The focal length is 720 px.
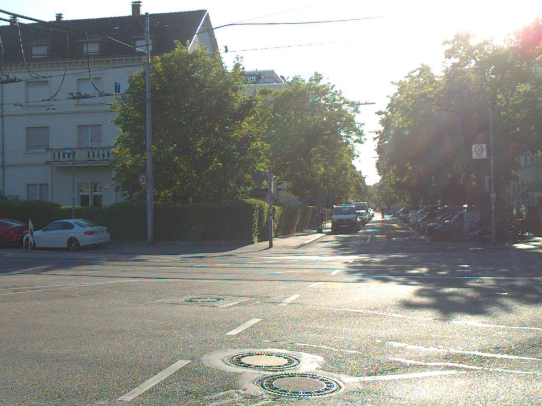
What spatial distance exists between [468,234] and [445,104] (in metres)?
6.56

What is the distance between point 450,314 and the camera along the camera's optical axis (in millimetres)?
10461

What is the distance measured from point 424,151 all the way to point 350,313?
124 ft

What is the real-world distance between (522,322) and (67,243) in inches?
1038

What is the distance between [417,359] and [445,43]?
31.0m

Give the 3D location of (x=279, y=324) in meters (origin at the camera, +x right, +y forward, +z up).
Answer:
(0.10, 9.24, -1.48)

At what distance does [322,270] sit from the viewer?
18427mm

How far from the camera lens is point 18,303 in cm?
1172

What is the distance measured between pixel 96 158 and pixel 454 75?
28611 millimetres

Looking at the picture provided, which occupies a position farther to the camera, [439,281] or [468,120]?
[468,120]

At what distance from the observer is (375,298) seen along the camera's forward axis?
12173 mm

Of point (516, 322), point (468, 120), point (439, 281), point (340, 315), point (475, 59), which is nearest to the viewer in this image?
point (516, 322)

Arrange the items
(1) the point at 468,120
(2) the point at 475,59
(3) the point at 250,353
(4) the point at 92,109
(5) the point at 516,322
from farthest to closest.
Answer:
(4) the point at 92,109, (1) the point at 468,120, (2) the point at 475,59, (5) the point at 516,322, (3) the point at 250,353

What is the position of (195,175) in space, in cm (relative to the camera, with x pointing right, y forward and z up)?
(-449, 4227, 157)

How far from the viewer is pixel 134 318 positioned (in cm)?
976

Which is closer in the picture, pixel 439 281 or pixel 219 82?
pixel 439 281

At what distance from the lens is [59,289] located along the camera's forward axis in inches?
561

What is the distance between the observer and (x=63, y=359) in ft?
22.8

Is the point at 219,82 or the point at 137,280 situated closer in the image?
the point at 137,280

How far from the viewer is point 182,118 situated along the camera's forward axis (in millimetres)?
36878

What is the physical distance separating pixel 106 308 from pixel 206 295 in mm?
2514

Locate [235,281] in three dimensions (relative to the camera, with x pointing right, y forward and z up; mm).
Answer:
(-773, 15501, -1619)

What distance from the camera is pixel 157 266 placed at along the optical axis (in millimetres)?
20745
